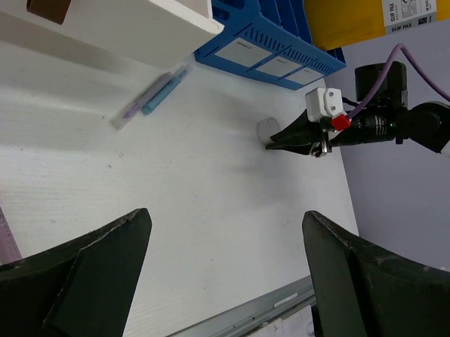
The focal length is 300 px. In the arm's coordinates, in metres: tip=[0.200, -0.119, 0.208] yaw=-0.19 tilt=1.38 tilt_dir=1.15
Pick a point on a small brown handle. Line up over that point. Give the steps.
Small brown handle: pixel (56, 15)
Where the gripper would land: (70, 253)
Error right in the picture ≈ -0.081 m
Error up in the picture ≈ 0.138 m
Picture right, in the arm's axes = (cos(yaw), sin(yaw)) = (cos(-0.19), sin(-0.19)) = (0.982, -0.189)
Picture up, in the arm's axes = (-sin(yaw), cos(yaw)) = (0.189, 0.982)
Move = error right × picture right + error up × picture up = -0.081 × (0.982, -0.189) + 0.138 × (0.189, 0.982) = (-0.053, 0.151) m
Goal = tip + move = (0.200, -0.119) + (-0.053, 0.151) = (0.147, 0.032) m
Distance to move = √((-0.053)² + 0.151²) = 0.160 m
Lined up before moving (within 0.02 m)? 0.160 ≥ 0.02, so no
